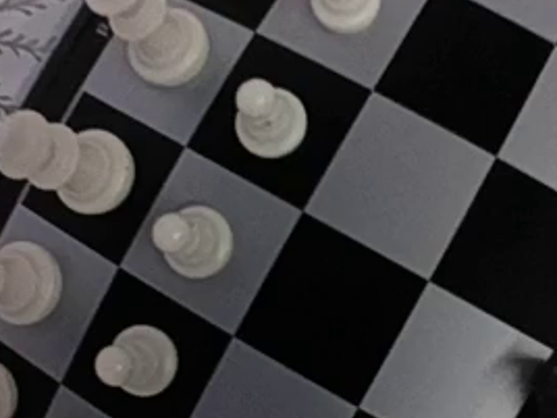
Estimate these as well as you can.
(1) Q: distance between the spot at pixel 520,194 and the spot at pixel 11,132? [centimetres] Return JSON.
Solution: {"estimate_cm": 10.6}
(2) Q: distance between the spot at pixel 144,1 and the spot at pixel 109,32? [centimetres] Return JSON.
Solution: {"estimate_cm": 4.0}
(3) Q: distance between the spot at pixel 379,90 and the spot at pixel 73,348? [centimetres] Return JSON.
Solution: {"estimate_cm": 9.3}
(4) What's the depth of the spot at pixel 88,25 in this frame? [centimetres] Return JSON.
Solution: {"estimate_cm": 17.4}
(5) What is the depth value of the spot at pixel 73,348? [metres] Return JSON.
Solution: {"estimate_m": 0.161}
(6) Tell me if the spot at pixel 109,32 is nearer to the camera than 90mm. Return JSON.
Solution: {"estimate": false}
